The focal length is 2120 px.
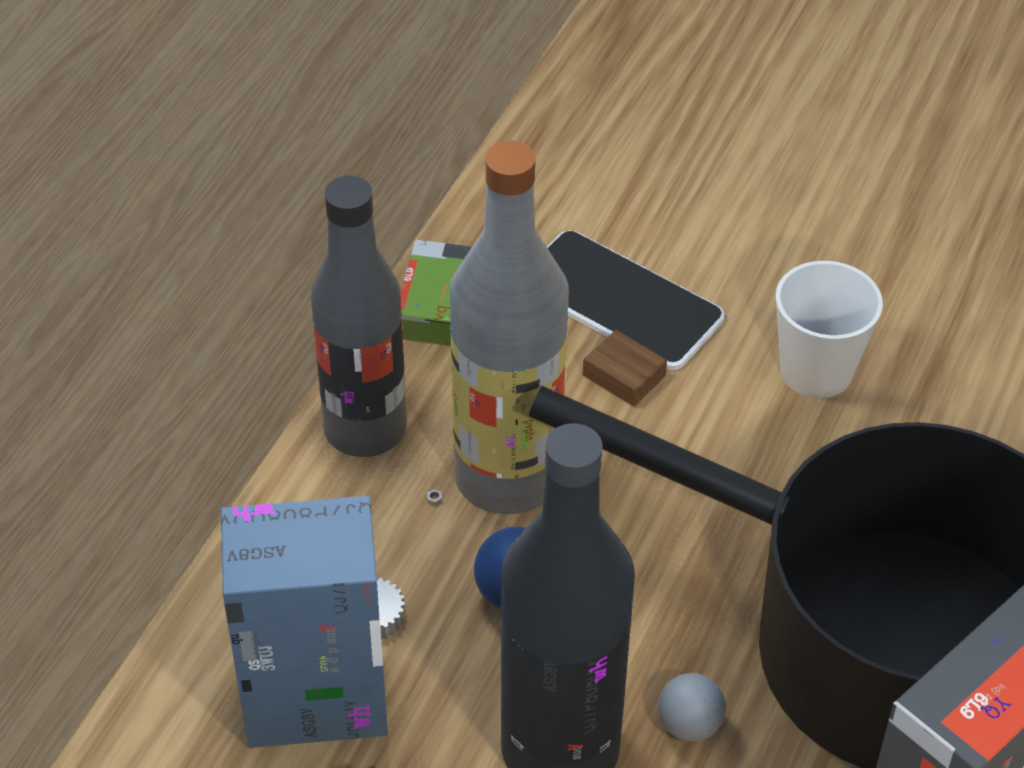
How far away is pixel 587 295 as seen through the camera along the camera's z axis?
159.0cm

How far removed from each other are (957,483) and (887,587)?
8.5 cm

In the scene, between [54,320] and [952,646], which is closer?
[952,646]

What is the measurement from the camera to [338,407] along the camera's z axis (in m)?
1.46

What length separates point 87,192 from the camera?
2.99 metres

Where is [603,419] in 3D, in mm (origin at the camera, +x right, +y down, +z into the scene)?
(58, 23, 1343)

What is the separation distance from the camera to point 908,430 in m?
1.37

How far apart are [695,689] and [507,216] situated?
1.043 ft

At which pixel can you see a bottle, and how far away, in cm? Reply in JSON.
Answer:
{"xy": [358, 329], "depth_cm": 139.6}

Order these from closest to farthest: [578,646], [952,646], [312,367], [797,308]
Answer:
[578,646], [952,646], [797,308], [312,367]

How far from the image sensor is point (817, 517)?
4.628 ft

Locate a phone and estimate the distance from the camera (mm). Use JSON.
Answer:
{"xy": [633, 300], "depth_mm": 1587}

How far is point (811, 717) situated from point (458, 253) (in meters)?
0.46

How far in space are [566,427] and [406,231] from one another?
72.35 inches

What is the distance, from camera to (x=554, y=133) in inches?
67.68

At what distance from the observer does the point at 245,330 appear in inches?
110.92

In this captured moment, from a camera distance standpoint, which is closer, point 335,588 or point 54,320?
point 335,588

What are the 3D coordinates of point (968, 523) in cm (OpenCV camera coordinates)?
(30.7, 9.4, 142.5)

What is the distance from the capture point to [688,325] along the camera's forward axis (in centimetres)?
157.1
